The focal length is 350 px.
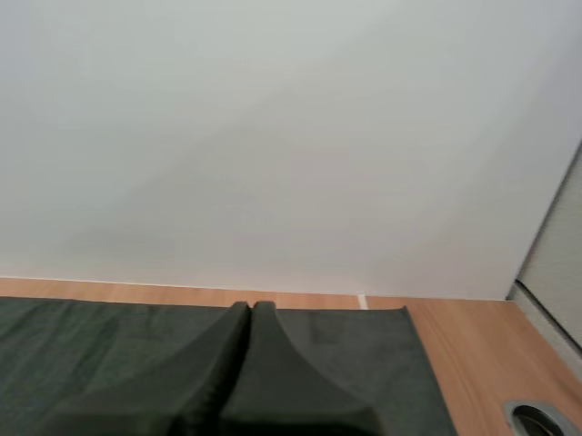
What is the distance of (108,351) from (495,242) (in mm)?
600

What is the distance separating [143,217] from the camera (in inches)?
19.54

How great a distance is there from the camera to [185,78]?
15.91 inches

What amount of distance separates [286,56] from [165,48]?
0.441 feet

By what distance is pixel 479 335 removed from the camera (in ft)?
1.795

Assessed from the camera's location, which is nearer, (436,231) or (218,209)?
(218,209)

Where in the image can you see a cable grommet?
[539, 420]

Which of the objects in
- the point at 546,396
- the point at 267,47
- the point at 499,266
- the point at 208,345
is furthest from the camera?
the point at 499,266

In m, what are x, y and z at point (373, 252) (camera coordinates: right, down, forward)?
(0.125, 0.051, 0.563)

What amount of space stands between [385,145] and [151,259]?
381 mm

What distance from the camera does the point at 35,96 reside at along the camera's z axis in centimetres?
40.0

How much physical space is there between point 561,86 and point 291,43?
13.95 inches

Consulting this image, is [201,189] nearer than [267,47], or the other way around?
[267,47]

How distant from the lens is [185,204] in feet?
1.610

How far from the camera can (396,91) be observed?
0.436 meters

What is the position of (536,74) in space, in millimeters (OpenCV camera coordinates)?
(305, -185, 440)

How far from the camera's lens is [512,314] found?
1.939ft

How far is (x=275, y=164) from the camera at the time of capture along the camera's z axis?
0.471 metres
